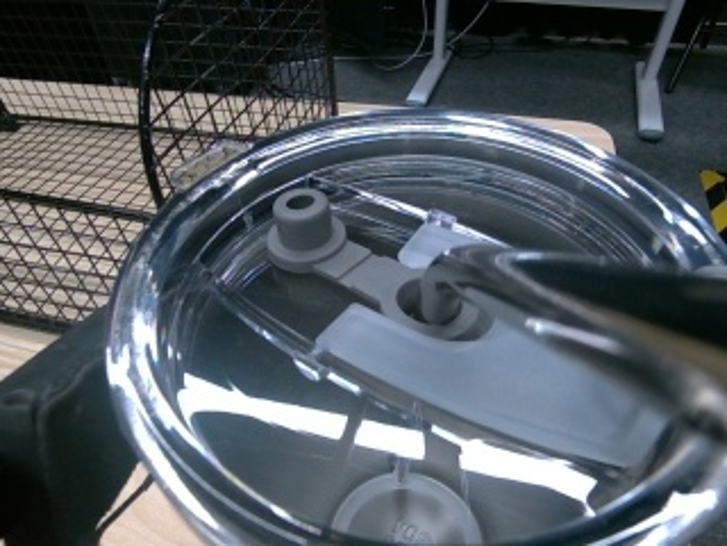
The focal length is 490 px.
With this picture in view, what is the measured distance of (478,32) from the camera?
205.3 centimetres

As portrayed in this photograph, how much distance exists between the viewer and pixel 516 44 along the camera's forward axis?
2.04 m

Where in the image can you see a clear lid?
(230, 376)

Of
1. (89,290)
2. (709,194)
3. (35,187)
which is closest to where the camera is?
(89,290)

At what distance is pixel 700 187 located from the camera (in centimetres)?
133.7

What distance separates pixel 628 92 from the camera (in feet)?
5.66

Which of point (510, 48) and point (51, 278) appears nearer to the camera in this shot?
point (51, 278)

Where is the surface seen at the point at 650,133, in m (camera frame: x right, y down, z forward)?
(0.873, -0.424, 1.485)

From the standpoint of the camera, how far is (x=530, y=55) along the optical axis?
196.0 centimetres

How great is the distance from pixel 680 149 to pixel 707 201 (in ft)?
0.84

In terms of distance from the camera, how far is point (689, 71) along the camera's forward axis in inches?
71.42

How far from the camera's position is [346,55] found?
200.9 centimetres

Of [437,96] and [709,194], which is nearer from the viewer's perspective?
[709,194]

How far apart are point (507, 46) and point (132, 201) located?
2028mm

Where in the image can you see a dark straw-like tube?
[669,308]

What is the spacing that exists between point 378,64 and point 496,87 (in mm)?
481

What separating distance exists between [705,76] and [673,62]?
0.423ft

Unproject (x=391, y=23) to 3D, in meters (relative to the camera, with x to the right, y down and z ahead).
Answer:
(0.116, -1.019, 2.013)

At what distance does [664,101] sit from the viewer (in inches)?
65.83
